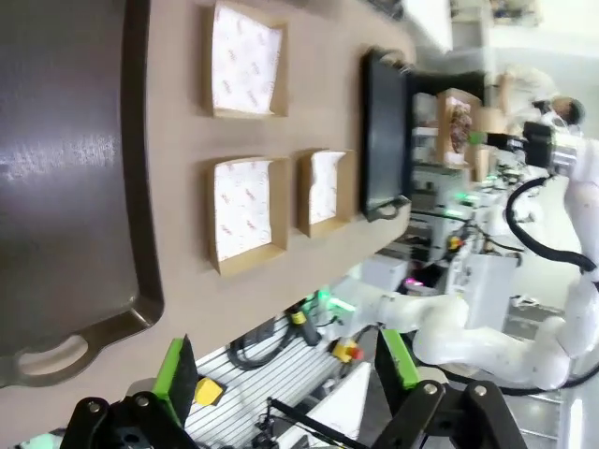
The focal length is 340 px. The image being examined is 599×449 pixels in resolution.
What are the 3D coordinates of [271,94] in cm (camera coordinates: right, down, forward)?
(-3.1, -19.8, 46.3)

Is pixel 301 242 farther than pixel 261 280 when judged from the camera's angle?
Yes

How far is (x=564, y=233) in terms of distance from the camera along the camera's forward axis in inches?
121.64

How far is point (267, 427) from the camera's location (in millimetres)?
812

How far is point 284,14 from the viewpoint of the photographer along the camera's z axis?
0.467 meters

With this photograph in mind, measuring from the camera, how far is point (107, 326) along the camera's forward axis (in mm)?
326

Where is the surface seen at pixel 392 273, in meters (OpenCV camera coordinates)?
(0.681, 0.290, 2.253)

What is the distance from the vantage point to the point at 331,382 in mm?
1132

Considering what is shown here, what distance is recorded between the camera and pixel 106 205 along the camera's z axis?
31.1cm

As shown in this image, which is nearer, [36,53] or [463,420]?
[463,420]

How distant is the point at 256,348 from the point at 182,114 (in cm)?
59.3

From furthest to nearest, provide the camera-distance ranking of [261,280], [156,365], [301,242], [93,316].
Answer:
[301,242] > [261,280] > [156,365] > [93,316]

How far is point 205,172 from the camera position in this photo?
41.3cm

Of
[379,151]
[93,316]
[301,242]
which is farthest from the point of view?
[379,151]

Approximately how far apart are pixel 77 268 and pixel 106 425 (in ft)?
0.883

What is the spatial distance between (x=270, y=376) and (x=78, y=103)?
789 mm

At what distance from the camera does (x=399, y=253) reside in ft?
8.653

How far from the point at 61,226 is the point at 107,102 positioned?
13.0cm

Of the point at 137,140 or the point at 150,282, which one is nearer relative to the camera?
the point at 137,140

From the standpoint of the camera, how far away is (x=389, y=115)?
765 mm

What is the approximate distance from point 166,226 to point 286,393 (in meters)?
0.748

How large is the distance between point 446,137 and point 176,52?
0.472 m

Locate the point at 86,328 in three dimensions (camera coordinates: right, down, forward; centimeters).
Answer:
(-22.5, 10.6, 31.2)
